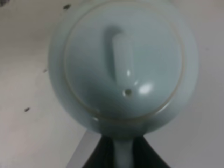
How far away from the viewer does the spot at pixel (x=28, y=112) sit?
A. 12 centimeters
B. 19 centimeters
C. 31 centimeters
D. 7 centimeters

C

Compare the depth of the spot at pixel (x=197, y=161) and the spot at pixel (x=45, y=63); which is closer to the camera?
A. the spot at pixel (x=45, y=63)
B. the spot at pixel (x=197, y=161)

A

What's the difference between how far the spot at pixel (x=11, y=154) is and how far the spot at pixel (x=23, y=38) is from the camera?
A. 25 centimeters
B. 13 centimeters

B

